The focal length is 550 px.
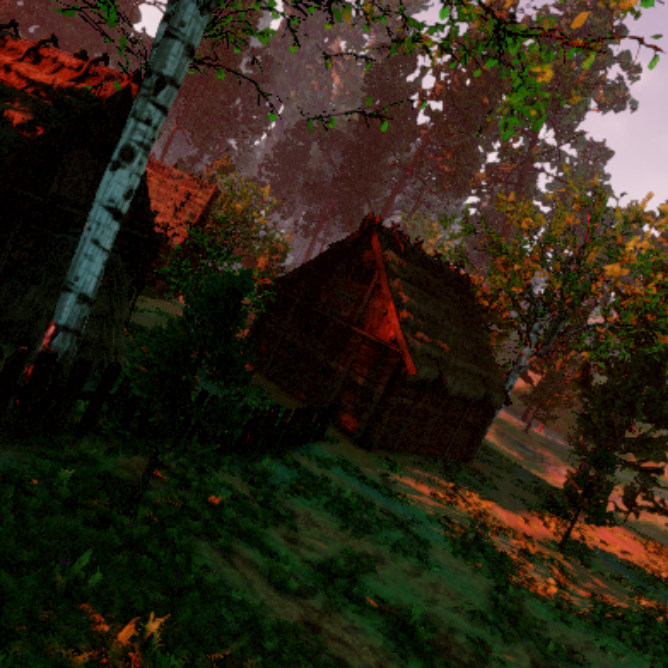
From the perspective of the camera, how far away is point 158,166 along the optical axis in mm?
37194

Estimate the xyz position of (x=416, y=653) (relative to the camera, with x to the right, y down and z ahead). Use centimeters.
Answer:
(122, 499, 886)

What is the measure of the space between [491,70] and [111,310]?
66918mm

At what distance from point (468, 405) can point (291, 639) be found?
62.0 feet

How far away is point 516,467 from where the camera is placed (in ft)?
104

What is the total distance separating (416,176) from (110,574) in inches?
2731

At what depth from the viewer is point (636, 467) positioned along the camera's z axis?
27.7 metres

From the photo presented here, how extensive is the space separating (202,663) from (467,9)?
8859 mm

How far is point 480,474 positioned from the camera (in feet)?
81.9

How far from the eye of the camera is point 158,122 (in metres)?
8.28

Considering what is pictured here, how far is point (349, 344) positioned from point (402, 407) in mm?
3105

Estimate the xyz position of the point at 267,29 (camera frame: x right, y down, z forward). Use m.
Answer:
(-1.62, -7.17, 12.68)

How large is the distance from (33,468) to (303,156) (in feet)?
244

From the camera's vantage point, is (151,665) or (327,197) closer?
(151,665)

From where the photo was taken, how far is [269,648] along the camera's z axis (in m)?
6.00

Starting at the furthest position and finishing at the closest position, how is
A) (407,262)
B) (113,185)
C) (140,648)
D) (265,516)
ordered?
(407,262) → (265,516) → (113,185) → (140,648)

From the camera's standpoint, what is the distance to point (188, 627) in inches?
226

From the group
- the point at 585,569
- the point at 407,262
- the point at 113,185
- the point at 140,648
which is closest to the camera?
the point at 140,648

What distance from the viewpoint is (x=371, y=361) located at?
20.7 meters

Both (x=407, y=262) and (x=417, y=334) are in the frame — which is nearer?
(x=417, y=334)

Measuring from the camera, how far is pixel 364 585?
10.3 metres

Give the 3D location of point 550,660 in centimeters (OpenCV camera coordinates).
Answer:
(404, 621, 1112)

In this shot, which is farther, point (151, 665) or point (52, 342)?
point (52, 342)
